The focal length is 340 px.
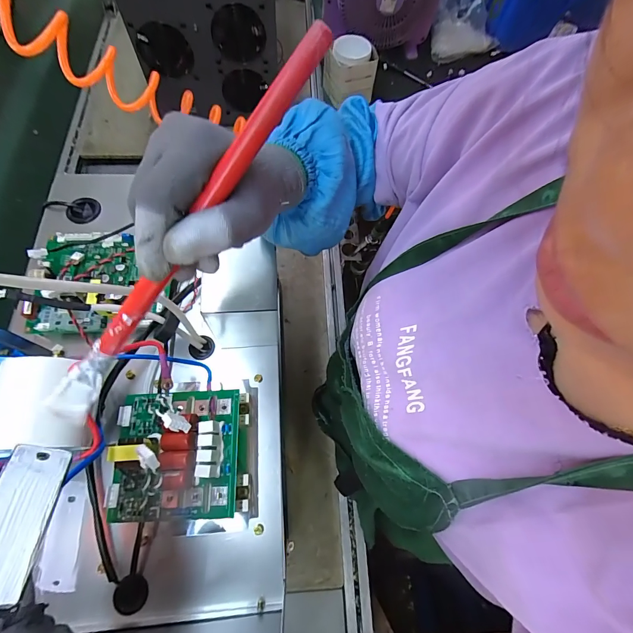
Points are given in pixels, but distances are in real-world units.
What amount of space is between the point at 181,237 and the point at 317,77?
0.969m

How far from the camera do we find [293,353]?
0.702m

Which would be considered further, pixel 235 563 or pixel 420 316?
pixel 235 563

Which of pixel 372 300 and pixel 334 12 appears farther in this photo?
pixel 334 12

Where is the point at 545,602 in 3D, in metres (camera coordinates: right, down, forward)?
(0.110, 0.137, 0.164)

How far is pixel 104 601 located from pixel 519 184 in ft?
1.642

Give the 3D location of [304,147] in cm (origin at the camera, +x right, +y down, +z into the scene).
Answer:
(-0.9, -13.0, 26.3)

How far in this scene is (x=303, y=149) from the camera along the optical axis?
0.263 meters

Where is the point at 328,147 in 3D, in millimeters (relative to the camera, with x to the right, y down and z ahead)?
(9, -131, 266)

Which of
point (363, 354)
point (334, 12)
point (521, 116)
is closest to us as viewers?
point (521, 116)

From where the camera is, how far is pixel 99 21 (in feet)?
2.981

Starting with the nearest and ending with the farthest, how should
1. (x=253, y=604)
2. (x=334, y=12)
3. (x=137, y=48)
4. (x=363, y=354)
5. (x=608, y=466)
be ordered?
(x=608, y=466), (x=363, y=354), (x=253, y=604), (x=137, y=48), (x=334, y=12)

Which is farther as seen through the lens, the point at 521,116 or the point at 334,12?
the point at 334,12

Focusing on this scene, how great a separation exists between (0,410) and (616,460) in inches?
15.52

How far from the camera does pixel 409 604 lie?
83.7cm

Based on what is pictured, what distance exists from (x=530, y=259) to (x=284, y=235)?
0.632ft

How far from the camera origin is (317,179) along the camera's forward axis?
275 millimetres

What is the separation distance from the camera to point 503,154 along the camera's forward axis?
0.214 metres

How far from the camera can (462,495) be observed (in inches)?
8.00

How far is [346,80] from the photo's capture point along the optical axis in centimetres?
84.7

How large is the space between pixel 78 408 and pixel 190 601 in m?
0.234

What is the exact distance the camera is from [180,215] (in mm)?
178

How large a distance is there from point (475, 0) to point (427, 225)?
3.926ft
